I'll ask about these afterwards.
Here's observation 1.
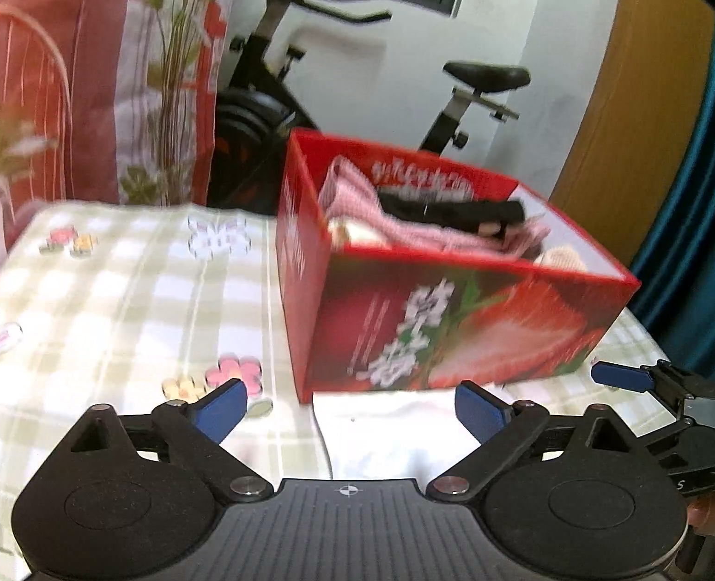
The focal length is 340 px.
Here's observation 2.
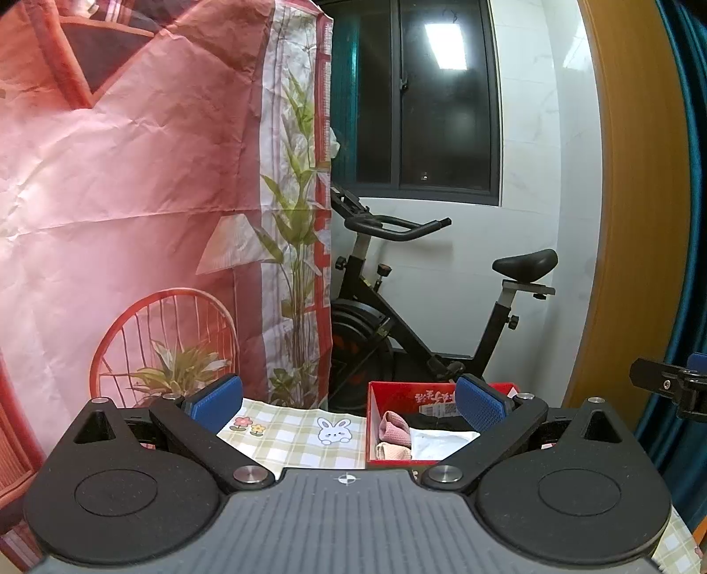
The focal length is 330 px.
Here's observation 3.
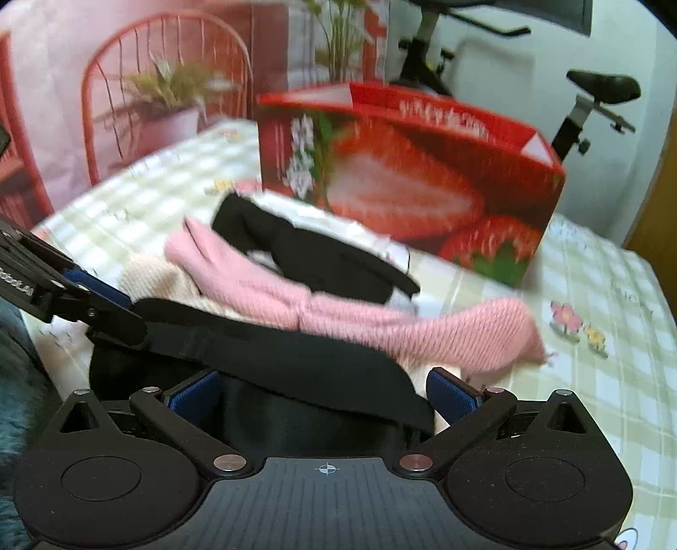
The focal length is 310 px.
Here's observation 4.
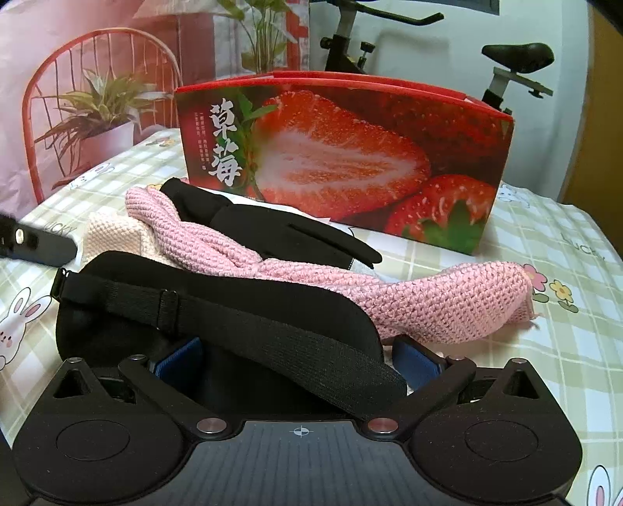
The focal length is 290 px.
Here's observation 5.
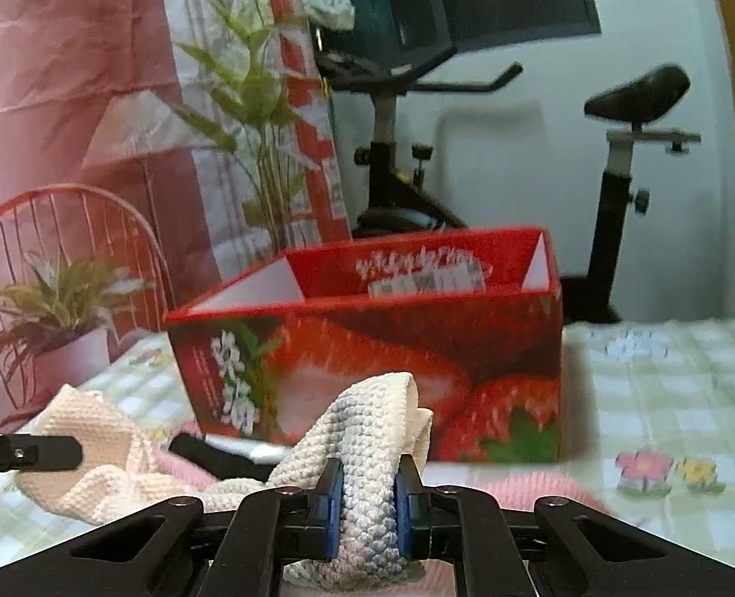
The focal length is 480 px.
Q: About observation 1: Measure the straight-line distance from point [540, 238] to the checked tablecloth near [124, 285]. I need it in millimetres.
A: 419 mm.
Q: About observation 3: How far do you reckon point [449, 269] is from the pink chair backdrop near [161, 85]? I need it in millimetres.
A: 668 mm.
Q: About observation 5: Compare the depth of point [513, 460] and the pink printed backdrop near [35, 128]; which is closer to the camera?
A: Point [513, 460].
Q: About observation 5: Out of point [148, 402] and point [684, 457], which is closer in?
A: Point [684, 457].
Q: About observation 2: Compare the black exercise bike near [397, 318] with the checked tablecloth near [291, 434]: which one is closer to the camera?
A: The checked tablecloth.
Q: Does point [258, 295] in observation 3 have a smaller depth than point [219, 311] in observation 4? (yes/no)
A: No.
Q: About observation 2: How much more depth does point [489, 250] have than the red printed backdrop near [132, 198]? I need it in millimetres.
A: 899 mm.
